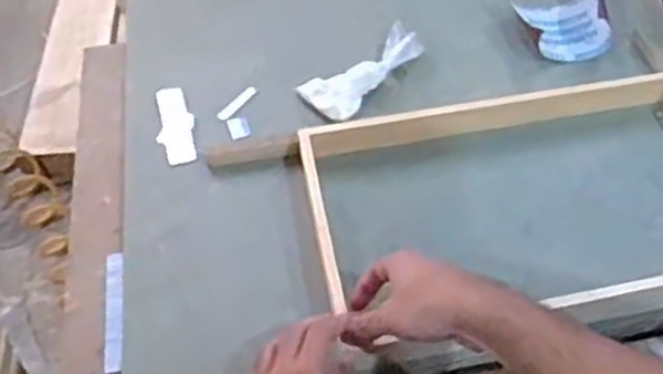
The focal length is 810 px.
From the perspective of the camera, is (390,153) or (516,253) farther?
(390,153)

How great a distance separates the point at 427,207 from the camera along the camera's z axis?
735mm

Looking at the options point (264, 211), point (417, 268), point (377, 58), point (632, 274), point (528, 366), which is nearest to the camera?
point (528, 366)

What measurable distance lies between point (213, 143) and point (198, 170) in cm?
3.7

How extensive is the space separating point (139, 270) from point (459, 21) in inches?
17.94

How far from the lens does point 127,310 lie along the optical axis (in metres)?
0.68

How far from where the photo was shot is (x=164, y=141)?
810 mm

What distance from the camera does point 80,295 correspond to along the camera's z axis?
70.4cm

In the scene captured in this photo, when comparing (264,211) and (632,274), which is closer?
(632,274)

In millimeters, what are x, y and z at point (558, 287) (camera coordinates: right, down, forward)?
(190, 84, 674)

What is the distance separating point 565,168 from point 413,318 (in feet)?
0.96

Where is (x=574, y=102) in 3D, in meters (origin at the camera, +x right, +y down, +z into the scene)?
(0.242, -0.084, 0.793)

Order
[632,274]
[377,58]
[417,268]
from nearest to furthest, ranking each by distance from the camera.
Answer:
1. [417,268]
2. [632,274]
3. [377,58]

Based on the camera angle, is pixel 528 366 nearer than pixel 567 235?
Yes

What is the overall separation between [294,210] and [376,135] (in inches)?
4.58

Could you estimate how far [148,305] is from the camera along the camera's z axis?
0.69 metres

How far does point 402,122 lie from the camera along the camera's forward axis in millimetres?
783

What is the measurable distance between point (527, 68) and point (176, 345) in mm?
458

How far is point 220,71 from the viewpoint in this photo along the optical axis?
0.88 meters

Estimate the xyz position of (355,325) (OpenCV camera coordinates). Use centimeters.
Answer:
(1.7, 9.9, 58.7)

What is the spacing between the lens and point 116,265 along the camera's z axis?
71.9 centimetres

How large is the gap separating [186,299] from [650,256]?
396 millimetres

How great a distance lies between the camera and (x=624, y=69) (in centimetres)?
84.7
